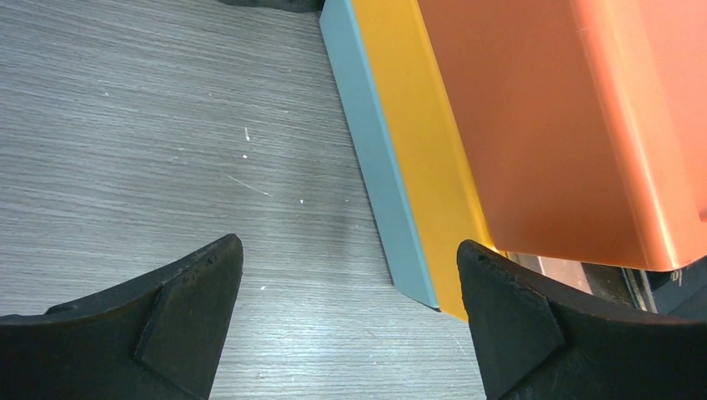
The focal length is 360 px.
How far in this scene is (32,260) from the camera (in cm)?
23.7

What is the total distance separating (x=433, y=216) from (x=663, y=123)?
0.347ft

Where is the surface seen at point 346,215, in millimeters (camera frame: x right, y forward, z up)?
(-6, 294, -11)

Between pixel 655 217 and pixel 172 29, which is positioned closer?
pixel 655 217

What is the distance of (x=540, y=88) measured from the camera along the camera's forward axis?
10.5cm

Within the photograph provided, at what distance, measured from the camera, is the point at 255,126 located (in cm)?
28.0

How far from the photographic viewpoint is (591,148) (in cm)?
9.5

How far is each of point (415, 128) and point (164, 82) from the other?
0.198 m

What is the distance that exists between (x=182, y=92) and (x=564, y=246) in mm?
267

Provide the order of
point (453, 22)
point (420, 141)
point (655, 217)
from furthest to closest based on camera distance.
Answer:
point (420, 141) > point (453, 22) > point (655, 217)

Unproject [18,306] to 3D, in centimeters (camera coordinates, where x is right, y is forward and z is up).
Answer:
(-21.9, 23.3, -6.8)

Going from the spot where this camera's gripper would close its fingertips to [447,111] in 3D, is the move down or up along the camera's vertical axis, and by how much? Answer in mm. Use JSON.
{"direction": "up", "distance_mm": 56}

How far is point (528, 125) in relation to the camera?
113mm

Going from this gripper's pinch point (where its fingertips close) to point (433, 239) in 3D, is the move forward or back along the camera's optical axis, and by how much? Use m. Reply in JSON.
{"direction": "forward", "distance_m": 0.044}

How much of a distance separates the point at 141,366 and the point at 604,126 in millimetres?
124

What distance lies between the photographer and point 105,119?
253 mm

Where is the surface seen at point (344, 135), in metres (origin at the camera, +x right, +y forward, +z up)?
(-0.007, 0.298, 0.055)

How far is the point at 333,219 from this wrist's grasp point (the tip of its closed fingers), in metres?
0.142

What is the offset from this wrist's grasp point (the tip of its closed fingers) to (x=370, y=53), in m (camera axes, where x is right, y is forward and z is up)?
(0.012, 0.057, 0.103)

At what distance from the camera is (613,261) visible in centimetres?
9.8

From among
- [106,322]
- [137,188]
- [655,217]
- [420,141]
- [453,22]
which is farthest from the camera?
[137,188]

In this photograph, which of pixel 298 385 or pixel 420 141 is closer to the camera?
pixel 420 141

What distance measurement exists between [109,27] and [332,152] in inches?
7.28

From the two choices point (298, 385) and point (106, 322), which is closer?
point (106, 322)

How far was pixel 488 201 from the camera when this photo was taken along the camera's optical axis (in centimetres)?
14.2

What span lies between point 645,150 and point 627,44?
0.027 meters

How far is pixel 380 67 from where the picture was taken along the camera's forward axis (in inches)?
7.84
